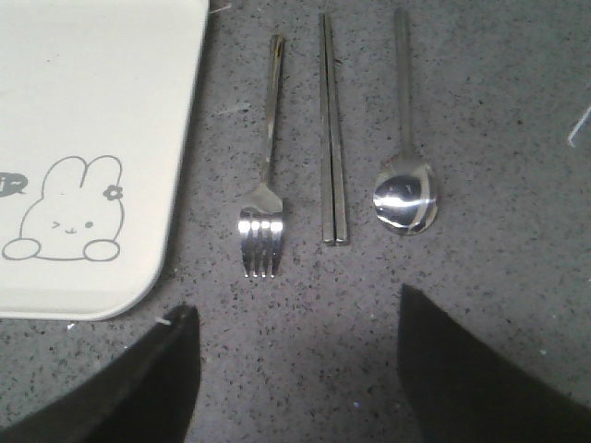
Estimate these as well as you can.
**How much reach is still needed along the approach axis to get level with the spoon?
1) 30.6 cm
2) 15.7 cm**
2)

**How much reach is still needed along the approach axis to get level with the white plate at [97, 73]?
1) 204.6 cm
2) 48.7 cm
3) 99.8 cm
4) 23.7 cm**
4)

**How much reach is still needed along the approach axis to get level with the fork?
1) 21.8 cm
2) 15.0 cm**
2)

**quick check: the fork left or right of the tool tip
1) right
2) left**
2)

**Tell me the sideways distance I'd have to cover to line up with the spoon.
1) right 6.2 cm
2) left 6.2 cm**
1)

